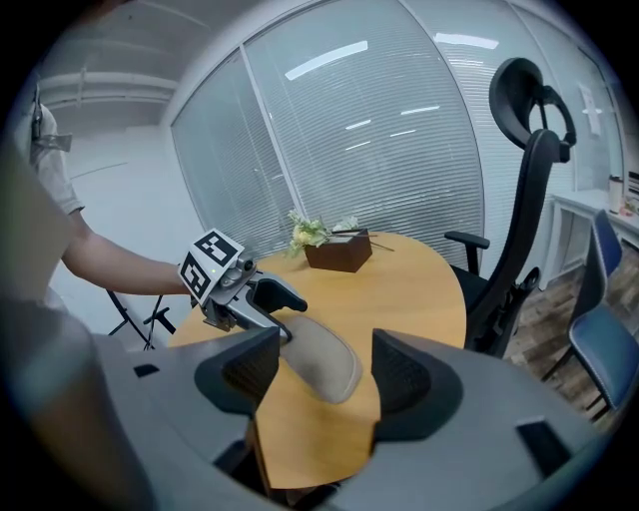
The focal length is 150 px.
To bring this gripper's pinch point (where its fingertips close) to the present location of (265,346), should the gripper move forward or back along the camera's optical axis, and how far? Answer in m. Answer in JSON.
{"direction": "back", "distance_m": 0.032}

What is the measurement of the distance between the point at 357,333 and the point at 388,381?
0.19 m

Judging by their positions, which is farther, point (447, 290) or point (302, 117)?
point (302, 117)

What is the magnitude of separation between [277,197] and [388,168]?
70.8 cm

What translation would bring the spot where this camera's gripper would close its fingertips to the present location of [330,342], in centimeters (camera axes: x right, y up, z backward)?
(1.8, -6.4, -7.8)

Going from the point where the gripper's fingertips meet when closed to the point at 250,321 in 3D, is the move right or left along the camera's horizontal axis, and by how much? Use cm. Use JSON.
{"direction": "left", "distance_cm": 8.7}

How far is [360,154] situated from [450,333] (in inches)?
33.06

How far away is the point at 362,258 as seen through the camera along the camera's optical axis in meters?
0.46

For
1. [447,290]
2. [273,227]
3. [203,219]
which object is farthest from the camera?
[203,219]

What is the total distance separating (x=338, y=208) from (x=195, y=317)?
0.90 metres

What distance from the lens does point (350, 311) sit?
300mm

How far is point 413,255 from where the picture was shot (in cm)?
41.0

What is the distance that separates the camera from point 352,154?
708 millimetres

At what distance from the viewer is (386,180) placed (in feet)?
2.35

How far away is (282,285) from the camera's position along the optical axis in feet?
0.87

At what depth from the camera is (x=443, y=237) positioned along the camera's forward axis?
2.412 ft

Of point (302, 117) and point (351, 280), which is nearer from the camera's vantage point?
point (351, 280)

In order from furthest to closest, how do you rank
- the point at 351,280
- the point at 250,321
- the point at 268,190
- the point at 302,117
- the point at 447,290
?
1. the point at 268,190
2. the point at 302,117
3. the point at 351,280
4. the point at 447,290
5. the point at 250,321

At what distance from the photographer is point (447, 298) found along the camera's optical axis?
0.23m

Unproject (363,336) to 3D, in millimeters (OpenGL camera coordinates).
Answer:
(71, -139, -233)

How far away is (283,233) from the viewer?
3.488 ft

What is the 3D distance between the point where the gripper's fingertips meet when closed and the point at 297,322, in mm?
141

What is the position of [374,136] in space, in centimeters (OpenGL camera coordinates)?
(27.0, 61.4, -63.3)

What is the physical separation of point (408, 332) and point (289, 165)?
38.57 inches

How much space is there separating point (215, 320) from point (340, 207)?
32.24 inches

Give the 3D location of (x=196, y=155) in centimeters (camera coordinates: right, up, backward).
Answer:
(-112.2, 89.1, -95.5)

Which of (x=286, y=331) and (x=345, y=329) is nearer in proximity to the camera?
(x=286, y=331)
